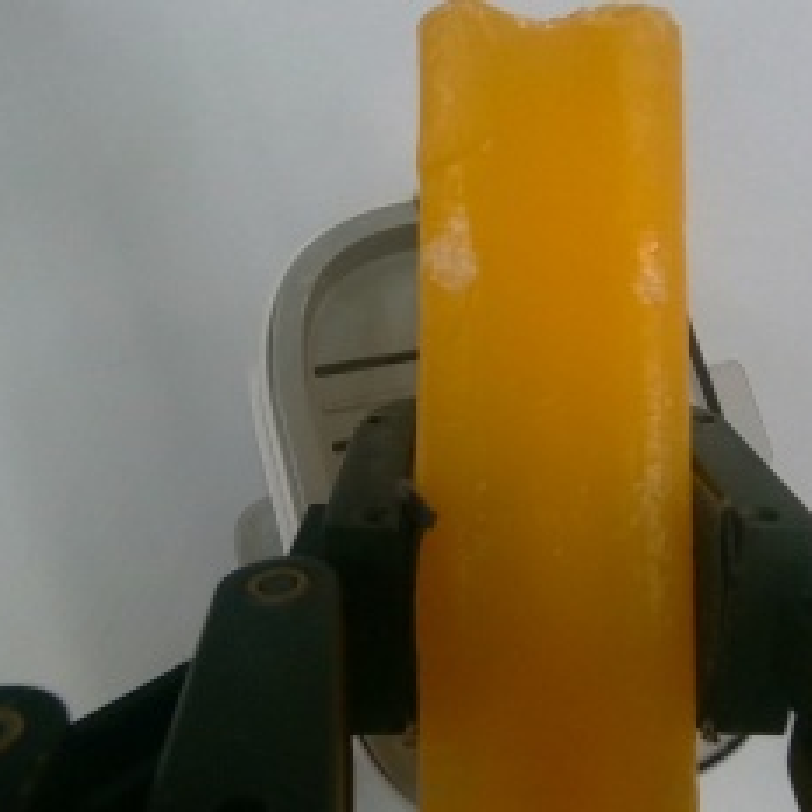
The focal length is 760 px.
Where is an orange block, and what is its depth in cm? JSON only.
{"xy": [551, 428], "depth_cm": 8.2}
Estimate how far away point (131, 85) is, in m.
0.21
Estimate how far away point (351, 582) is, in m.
0.08
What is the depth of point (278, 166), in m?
0.21
